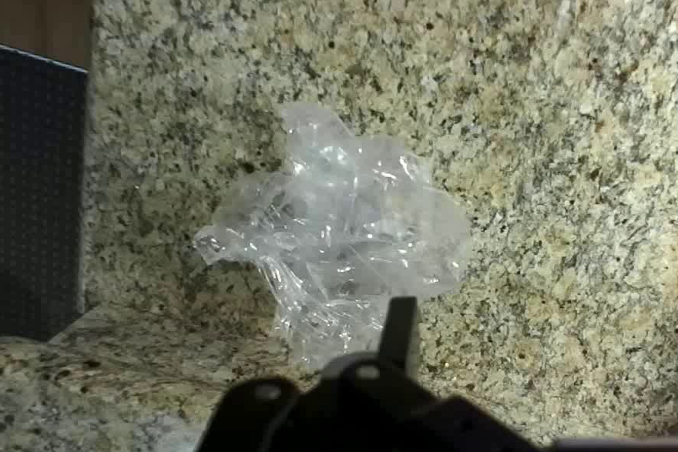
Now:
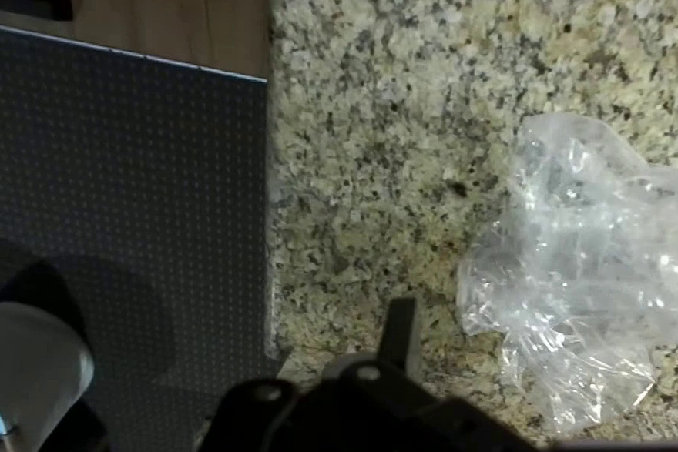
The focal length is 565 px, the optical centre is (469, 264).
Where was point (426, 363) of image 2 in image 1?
[223, 326]
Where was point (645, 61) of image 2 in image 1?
[393, 77]
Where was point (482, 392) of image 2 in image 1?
[269, 352]
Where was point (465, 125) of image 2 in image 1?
[253, 114]
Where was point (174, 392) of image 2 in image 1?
hidden
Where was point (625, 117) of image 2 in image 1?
[380, 120]
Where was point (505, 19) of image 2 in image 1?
[283, 32]
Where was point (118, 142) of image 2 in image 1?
[11, 143]
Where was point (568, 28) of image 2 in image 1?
[332, 44]
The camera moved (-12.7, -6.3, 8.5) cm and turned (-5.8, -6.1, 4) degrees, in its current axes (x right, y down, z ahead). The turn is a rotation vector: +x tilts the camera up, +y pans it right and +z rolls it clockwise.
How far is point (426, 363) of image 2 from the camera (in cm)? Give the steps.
Match in image 1: (223, 326)
Lens distortion: small
Without the rotation = (223, 326) rotated by (5.8, 6.1, -4) degrees = (296, 281)
Disparity in x = 296 − 426 = -130 px
Pixels from centre = 296 − 469 = -173 px
Depth = (focal length × move right − pixels from centre × move ahead) / disparity = (565 × (-12.7) − (-173) × 8.5) / (-130) = (-7175.5 − (-1470.5)) / (-130) = -5705 / (-130) = 43.9 cm
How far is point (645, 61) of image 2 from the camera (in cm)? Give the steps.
Match in image 1: (393, 77)
Lens distortion: small
Without the rotation = (393, 77) rotated by (5.8, 6.1, -4) degrees = (437, 17)
Disparity in x = 437 − 645 = -208 px
Pixels from centre = 437 − 469 = -32 px
Depth = (focal length × move right − pixels from centre × move ahead) / disparity = (565 × (-12.7) − (-32) × 8.5) / (-208) = (-7175.5 − (-272)) / (-208) = -6903.5 / (-208) = 33.2 cm
